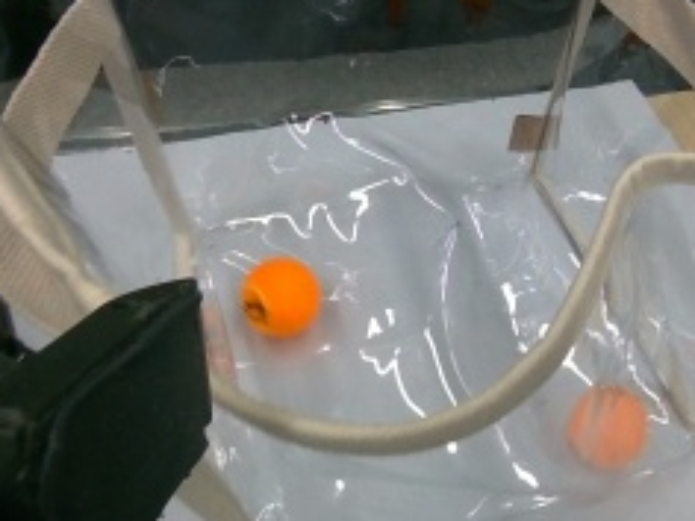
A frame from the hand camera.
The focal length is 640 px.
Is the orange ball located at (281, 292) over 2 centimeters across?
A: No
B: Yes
B: Yes
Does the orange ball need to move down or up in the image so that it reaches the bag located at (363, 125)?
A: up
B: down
A: up
